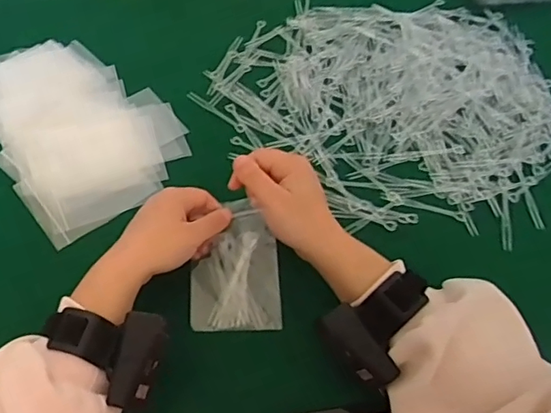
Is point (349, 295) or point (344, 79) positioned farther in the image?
point (344, 79)

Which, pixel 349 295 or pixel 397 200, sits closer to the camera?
pixel 349 295

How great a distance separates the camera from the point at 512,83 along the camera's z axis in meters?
0.69

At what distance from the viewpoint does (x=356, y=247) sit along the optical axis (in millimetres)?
466

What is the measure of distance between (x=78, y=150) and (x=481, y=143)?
437mm

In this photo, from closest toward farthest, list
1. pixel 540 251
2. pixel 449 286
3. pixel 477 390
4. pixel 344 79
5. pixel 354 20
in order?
pixel 477 390 → pixel 449 286 → pixel 540 251 → pixel 344 79 → pixel 354 20

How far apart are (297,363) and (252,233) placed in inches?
4.94

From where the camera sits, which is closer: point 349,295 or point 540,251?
point 349,295

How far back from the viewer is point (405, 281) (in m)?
0.44

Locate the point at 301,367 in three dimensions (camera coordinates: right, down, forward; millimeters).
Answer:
(23, 147, 478)

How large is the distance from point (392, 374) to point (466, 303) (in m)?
0.08

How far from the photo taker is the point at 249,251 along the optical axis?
18.90 inches

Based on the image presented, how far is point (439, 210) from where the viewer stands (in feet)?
1.88

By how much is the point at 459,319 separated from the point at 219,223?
213 mm

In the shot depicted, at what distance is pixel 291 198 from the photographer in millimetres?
458

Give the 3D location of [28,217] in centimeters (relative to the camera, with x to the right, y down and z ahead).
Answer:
(-23.8, 1.0, 48.9)

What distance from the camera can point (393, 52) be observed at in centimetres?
69.8

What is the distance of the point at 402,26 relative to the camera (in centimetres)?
73.2

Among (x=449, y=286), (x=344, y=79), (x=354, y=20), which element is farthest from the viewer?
(x=354, y=20)

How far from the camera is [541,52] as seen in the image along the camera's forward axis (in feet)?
3.55

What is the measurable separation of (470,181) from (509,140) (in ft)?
0.26

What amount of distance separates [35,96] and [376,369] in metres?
0.46

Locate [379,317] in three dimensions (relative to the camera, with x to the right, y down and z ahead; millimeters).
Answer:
(80, 88, 426)
